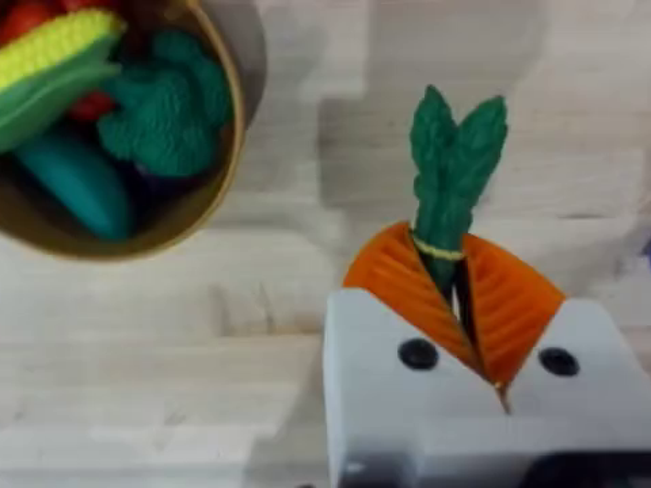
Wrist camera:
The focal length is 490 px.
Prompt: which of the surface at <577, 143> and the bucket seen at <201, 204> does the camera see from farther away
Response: surface at <577, 143>

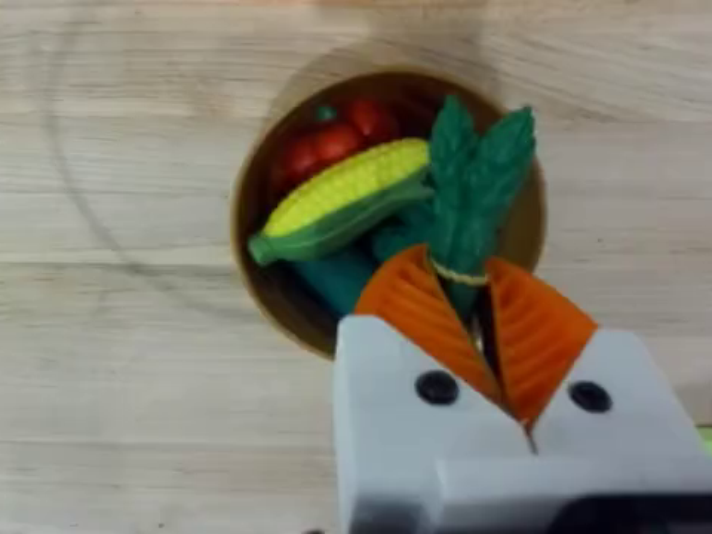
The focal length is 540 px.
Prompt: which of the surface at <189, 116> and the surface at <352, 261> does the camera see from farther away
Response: surface at <189, 116>

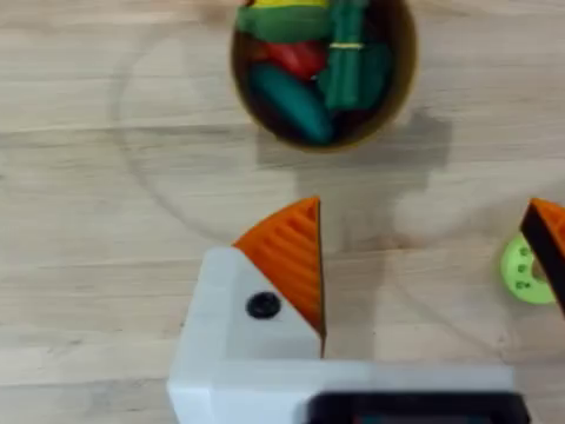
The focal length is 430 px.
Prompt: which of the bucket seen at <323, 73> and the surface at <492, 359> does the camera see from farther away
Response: surface at <492, 359>

